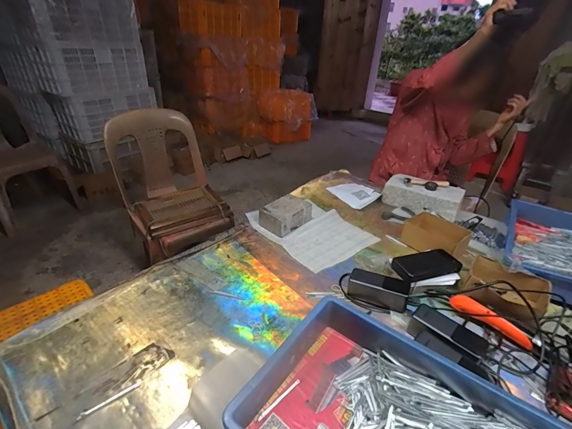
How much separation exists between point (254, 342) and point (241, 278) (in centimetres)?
17.8

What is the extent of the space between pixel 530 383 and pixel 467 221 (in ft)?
1.702

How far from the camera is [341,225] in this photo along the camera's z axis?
0.930 m

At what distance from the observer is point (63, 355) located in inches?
20.65

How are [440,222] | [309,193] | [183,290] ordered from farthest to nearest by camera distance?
[309,193] > [440,222] > [183,290]

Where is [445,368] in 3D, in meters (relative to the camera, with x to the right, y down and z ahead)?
(0.255, 0.246, 0.475)

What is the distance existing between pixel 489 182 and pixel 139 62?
2.106 m

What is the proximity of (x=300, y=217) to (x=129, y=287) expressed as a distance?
488 millimetres

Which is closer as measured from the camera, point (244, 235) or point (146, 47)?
point (244, 235)

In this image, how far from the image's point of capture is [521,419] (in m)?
0.429

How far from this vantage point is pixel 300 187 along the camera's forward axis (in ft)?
3.729

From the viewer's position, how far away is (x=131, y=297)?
0.649 meters

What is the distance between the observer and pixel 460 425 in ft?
1.408

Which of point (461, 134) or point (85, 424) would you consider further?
point (461, 134)

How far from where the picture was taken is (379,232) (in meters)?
0.930

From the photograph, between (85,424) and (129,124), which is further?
(129,124)

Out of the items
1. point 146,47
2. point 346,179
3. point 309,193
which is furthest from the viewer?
point 146,47

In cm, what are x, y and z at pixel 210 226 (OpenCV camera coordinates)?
(-30.2, 4.9, 118.5)

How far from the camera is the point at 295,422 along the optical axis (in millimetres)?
455

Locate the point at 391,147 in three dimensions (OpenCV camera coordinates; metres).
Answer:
(0.452, -0.287, 1.275)

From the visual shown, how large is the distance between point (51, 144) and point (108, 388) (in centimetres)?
199.6

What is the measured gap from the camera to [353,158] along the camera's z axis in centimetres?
251.3

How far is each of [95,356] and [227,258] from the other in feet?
1.117
